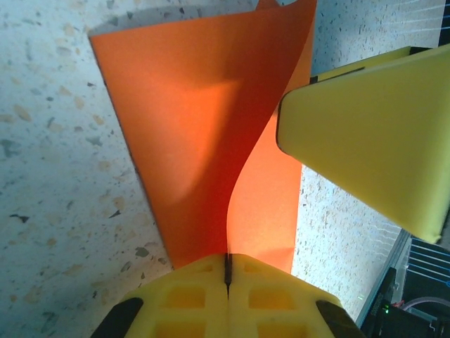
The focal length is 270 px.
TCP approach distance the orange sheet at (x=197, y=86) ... 2 cm.
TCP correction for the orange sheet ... Left by 1 cm and up by 6 cm.
